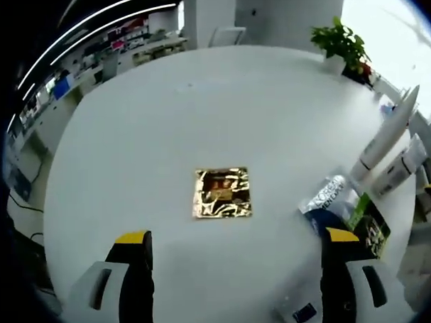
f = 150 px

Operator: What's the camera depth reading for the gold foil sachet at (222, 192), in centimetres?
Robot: 16.6
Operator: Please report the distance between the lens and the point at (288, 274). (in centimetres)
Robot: 10.3
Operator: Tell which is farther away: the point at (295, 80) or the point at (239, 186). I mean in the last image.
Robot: point at (295, 80)
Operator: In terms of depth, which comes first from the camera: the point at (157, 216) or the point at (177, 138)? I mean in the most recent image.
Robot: point at (157, 216)
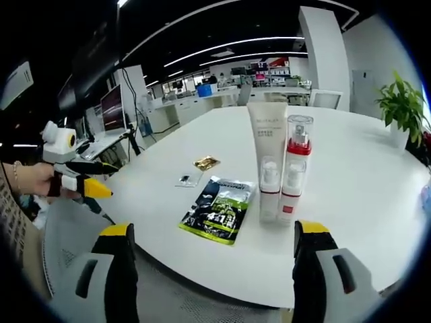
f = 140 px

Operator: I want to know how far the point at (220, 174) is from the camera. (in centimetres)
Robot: 37.5
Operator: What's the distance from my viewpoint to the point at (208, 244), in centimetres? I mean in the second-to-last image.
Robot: 13.3
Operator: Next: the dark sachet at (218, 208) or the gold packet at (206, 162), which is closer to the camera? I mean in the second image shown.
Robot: dark sachet
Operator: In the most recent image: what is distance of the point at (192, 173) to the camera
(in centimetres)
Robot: 40.5
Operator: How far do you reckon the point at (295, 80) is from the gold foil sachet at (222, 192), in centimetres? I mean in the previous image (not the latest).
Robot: 42.8
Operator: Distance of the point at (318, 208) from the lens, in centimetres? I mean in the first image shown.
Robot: 13.9
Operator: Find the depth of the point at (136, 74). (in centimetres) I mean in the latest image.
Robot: 340.8
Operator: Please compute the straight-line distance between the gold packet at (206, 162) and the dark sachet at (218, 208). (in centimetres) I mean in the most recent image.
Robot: 19.8
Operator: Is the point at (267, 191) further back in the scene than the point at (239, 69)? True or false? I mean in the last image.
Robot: False.
